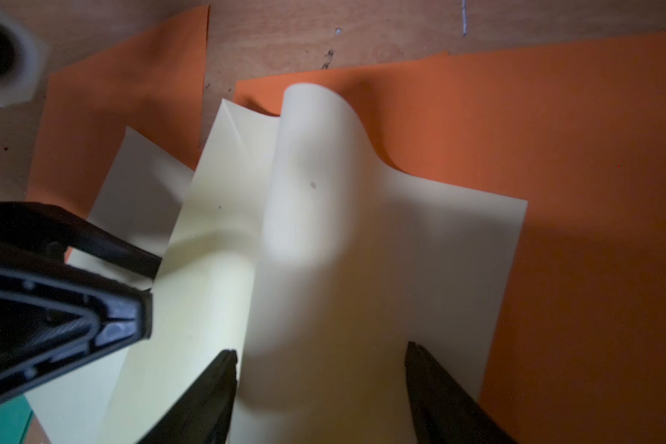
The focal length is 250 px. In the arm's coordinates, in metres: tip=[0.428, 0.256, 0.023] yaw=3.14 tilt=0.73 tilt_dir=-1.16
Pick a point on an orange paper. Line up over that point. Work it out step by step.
Orange paper: at (541, 125)
Going straight down, the gripper lands at: (327, 350)
Gap right in the picture ≈ 0.086 m
Gap up in the picture ≈ 0.082 m
Picture right, in the arm's axes = (cos(yaw), sin(yaw)) = (cos(3.14), sin(3.14)) = (-1.000, 0.002)
Picture up, in the arm's axes = (-sin(yaw), cos(yaw)) = (-0.002, -1.000)
Move = gap right · picture right + gap up · picture up = 0.086 · (-1.000, 0.002) + 0.082 · (-0.002, -1.000) = (-0.086, -0.082) m
Target = tip + move = (0.428, 0.256) + (-0.086, -0.082) = (0.342, 0.174) m
Length of the move = √((-0.086)² + (-0.082)²) = 0.119 m
Lined up to begin with (within 0.02 m)? 0.119 ≥ 0.02, so no
